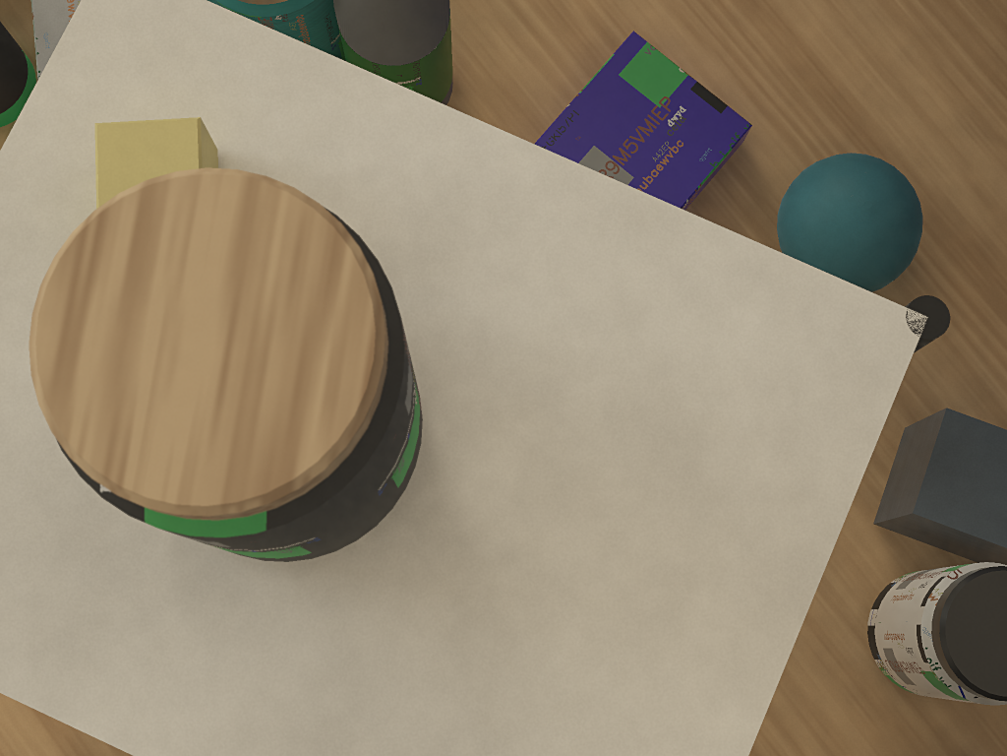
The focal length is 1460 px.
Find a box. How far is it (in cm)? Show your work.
Position in the image: (648, 126)
Endpoints: (584, 87), (706, 184)
Span in the image = sqrt((706 - 584)^2 + (184 - 87)^2) = 156 px
True span ≈ 8.0 cm
Depth = focal length * true span / span in the image = 1460 * 8.0 / 156 = 74.9 cm
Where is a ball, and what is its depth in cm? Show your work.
Position in the image: (852, 220)
Endpoints: (789, 187), (919, 244)
Span in the image = sqrt((919 - 789)^2 + (244 - 187)^2) = 142 px
True span ≈ 6.8 cm
Depth = focal length * true span / span in the image = 1460 * 6.8 / 142 = 69.9 cm
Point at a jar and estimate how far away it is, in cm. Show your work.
Position in the image: (228, 365)
Endpoints: (175, 533), (291, 186)
Span in the image = sqrt((291 - 175)^2 + (533 - 186)^2) = 366 px
True span ≈ 8.1 cm
Depth = focal length * true span / span in the image = 1460 * 8.1 / 366 = 32.3 cm
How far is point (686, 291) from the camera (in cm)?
46.0
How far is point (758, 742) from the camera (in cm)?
72.4
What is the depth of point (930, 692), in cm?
67.8
